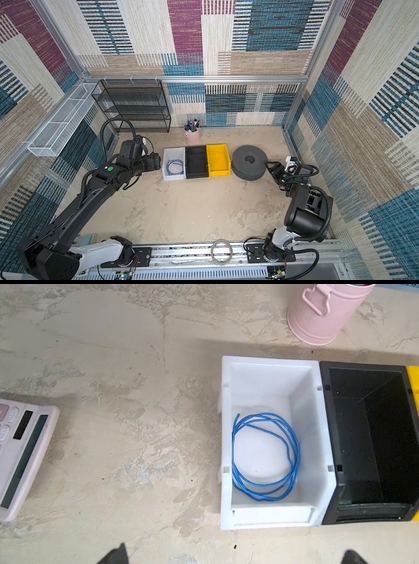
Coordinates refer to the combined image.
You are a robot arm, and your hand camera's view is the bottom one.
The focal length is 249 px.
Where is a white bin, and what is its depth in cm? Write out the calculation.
Pixel: (271, 516)
Edge pixels: (221, 442), (329, 442)
Size in the image = 329 - 221 = 108 px
Physical size ≈ 12.2 cm
Distance from the camera = focal length × physical size / size in the image = 249 × 12.2 / 108 = 28.1 cm
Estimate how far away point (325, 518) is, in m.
0.292
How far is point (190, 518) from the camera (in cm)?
30.9
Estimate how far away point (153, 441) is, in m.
0.330
